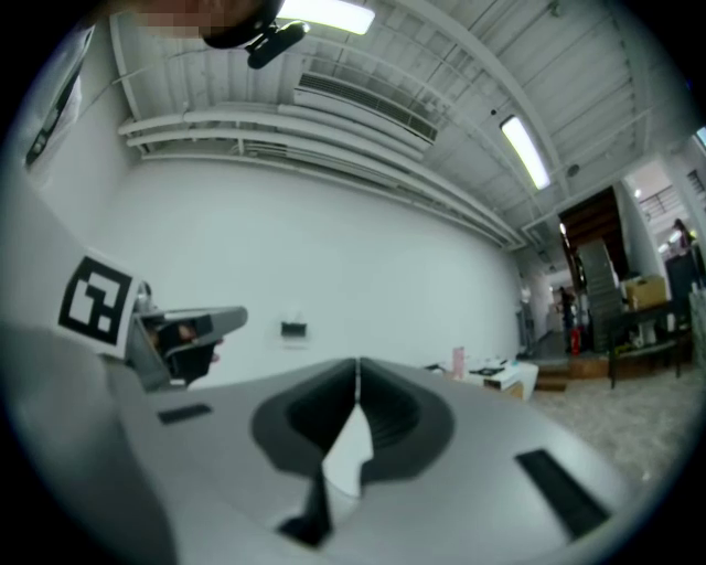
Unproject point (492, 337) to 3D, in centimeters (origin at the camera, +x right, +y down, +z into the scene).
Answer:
(201.4, 89.3, 198.2)

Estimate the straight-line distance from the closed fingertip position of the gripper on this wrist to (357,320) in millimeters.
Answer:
1235

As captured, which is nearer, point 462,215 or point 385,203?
point 385,203

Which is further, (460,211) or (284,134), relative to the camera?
(460,211)

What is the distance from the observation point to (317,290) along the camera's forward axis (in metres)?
1.248

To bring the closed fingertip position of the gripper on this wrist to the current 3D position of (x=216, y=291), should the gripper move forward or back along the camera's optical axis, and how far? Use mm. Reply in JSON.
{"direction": "forward", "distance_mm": 857}

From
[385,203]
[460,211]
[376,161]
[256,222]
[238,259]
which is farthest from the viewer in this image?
[460,211]

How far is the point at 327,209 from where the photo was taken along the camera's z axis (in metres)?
1.489

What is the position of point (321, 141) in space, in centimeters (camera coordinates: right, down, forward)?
(-31.4, -120.2, 121.8)

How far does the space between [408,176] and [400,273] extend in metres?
1.016

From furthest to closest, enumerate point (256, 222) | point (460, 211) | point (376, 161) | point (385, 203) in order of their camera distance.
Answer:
point (460, 211) > point (385, 203) > point (376, 161) > point (256, 222)

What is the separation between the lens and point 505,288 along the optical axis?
8.288ft

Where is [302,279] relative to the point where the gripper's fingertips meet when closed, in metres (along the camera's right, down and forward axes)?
(-0.406, -0.033, 1.124)

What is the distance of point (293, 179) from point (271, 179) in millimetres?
215

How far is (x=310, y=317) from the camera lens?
117.4 cm

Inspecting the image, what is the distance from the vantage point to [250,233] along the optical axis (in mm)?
1165

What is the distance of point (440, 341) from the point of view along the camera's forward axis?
5.147ft

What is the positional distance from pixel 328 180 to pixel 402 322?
1615mm

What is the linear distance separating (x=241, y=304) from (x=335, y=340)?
73.5 cm

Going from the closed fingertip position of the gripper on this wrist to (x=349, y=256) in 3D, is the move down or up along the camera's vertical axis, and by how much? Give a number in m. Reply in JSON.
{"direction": "up", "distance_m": 0.233}

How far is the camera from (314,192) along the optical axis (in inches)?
58.83

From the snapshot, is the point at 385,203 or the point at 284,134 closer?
the point at 284,134

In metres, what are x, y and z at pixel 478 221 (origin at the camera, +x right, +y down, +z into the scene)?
(1.941, -0.894, 2.238)

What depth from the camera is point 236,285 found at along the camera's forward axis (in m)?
1.031

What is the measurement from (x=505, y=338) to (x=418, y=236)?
234.9cm

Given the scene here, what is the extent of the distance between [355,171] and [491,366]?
2901 mm

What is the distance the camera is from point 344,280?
4.449 feet
